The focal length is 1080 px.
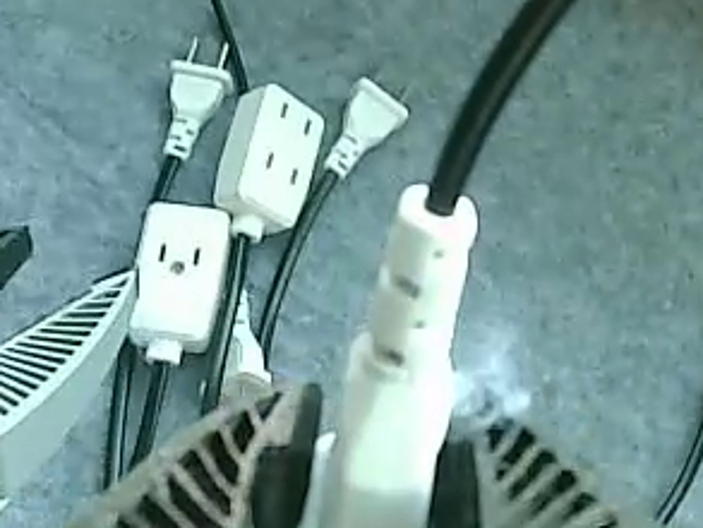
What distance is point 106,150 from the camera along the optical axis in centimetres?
42.5

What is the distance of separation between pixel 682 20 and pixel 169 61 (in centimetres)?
21.8

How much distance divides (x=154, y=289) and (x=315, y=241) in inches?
2.54

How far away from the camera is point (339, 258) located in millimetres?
406

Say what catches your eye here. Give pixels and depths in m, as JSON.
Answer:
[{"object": "white two-prong plug", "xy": [373, 469], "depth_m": 0.120}]

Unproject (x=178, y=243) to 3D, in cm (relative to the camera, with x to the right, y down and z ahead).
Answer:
(-6.0, -0.7, 38.5)

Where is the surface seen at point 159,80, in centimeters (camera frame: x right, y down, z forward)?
(-7.7, -7.4, 43.9)

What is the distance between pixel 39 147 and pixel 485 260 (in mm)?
177

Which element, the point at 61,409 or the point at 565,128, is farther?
the point at 565,128

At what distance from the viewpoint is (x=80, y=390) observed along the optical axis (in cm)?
27.5

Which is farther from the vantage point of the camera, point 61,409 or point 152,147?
point 152,147

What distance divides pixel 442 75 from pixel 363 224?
77 mm

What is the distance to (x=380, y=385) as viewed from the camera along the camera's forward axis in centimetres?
11.7

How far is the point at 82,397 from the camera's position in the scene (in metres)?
0.276

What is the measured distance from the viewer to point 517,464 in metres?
0.116

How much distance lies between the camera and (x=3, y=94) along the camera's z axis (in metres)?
0.436

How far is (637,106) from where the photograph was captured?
0.437 m

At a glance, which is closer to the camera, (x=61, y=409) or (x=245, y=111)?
(x=61, y=409)
